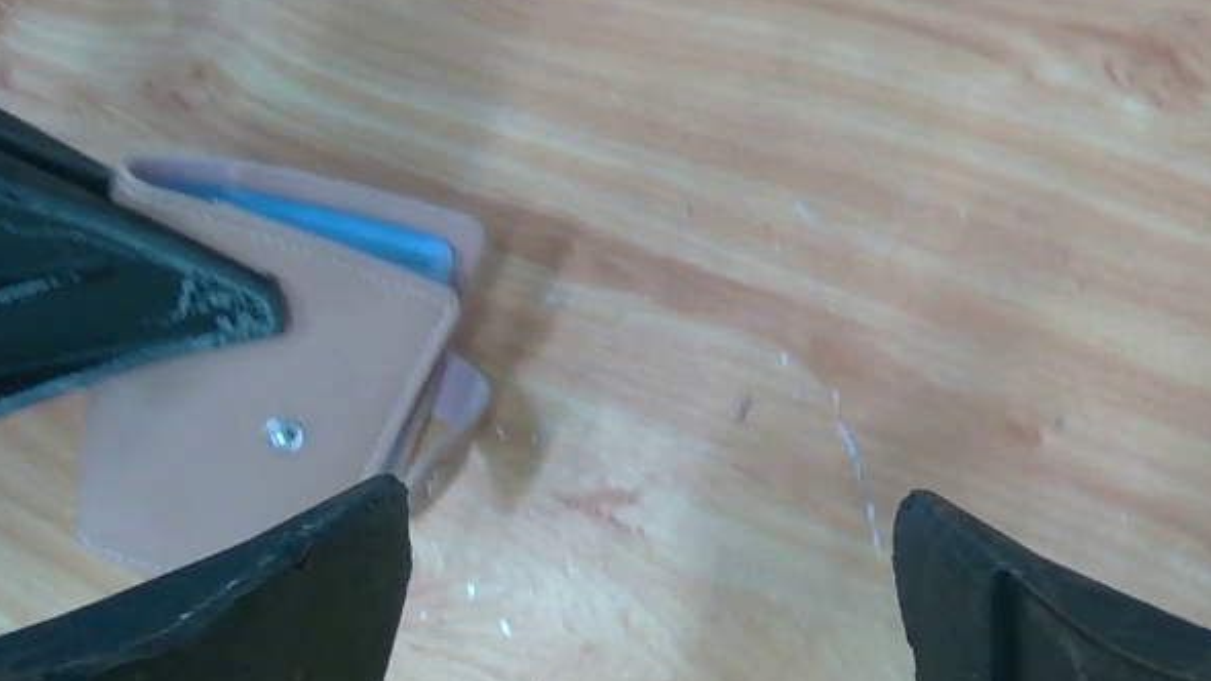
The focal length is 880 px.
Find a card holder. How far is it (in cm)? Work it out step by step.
Position in the image: (237, 433)
Edges: (168, 365), (488, 394)
Apparent span = √((488 - 168)² + (394 - 365)²) = 321 px
Physical span ≈ 7.9 cm
Distance = focal length · physical span / apparent span = 880 · 7.9 / 321 = 21.7 cm
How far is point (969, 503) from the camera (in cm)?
22.3
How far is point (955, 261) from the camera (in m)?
0.230
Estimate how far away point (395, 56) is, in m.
0.269
